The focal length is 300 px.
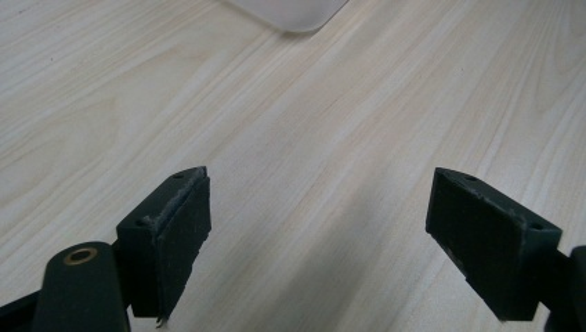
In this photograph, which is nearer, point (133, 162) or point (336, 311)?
point (336, 311)

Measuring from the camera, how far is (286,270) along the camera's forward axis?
0.411ft

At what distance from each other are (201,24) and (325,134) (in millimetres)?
105

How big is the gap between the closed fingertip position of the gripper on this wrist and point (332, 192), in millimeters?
30

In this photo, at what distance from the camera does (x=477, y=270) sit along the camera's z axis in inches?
3.03

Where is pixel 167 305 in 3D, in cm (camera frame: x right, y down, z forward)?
(-2.9, 3.2, 6.9)

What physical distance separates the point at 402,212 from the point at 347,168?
0.03 m

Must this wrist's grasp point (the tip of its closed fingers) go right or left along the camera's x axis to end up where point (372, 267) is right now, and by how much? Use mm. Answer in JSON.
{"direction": "right", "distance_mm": 24}

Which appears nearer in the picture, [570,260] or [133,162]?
[570,260]

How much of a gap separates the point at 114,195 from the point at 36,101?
0.07 metres

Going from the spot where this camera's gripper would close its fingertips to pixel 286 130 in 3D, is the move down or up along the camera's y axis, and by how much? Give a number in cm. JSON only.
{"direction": "up", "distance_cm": 2.6}

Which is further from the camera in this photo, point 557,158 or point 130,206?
point 557,158

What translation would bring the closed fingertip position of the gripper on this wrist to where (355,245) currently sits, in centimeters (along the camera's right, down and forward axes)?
(1.8, 2.7, 1.8)

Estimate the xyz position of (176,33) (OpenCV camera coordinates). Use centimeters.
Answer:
(-7.0, -7.9, 17.7)

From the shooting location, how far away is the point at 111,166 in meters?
0.14

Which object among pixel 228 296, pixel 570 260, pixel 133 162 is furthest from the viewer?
pixel 133 162

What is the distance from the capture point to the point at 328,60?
0.582ft

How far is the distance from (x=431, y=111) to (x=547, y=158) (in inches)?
2.52

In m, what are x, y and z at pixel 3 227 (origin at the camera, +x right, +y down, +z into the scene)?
(-0.121, 0.026, 0.125)

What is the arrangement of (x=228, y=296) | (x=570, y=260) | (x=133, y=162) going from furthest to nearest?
(x=133, y=162), (x=228, y=296), (x=570, y=260)

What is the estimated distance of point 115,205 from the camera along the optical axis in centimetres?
13.2

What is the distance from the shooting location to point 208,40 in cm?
17.7

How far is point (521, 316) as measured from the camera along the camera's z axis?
2.67 inches

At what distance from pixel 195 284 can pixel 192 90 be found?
9.8 cm

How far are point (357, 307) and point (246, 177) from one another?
0.07 m

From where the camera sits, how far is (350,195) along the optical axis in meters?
0.14

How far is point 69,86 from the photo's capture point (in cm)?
15.7
